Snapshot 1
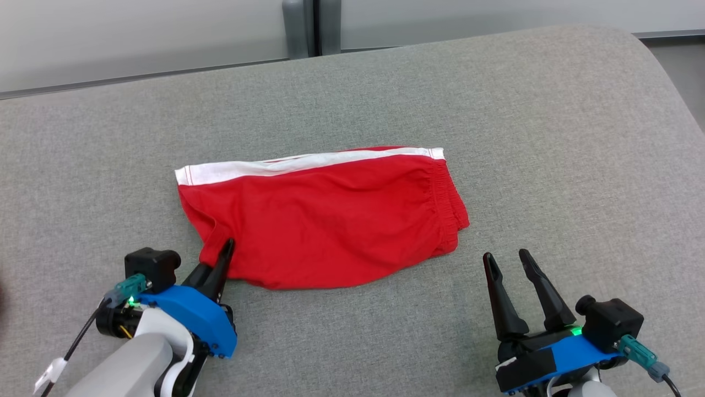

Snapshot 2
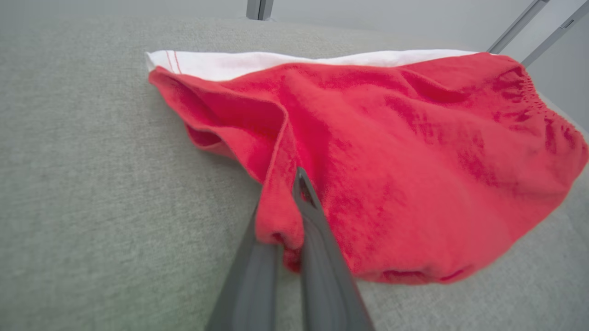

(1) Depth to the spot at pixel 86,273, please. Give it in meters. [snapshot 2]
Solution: 0.078
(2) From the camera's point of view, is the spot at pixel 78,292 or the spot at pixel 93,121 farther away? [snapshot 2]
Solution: spot at pixel 93,121
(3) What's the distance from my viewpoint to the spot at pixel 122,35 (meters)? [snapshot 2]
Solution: 0.167
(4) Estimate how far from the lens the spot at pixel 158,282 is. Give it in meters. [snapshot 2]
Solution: 0.083
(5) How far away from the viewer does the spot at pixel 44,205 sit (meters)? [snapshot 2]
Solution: 0.087
